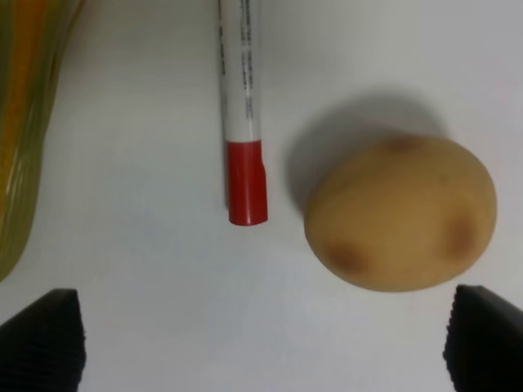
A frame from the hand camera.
pre-approach fingertip alignment for the marker located at (239,20)	1.3 cm to the left, 6.5 cm up
remaining TCP advance to the marker located at (239,20)	11.3 cm
